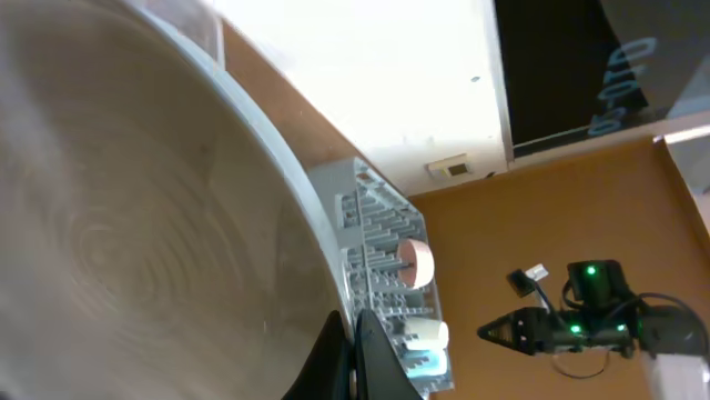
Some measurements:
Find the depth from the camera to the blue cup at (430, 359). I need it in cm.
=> roughly 81.5 cm
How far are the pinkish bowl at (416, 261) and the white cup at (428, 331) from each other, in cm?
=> roughly 16.0 cm
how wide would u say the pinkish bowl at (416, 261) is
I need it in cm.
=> roughly 7.1 cm
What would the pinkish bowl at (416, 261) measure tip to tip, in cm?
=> roughly 10.4 cm
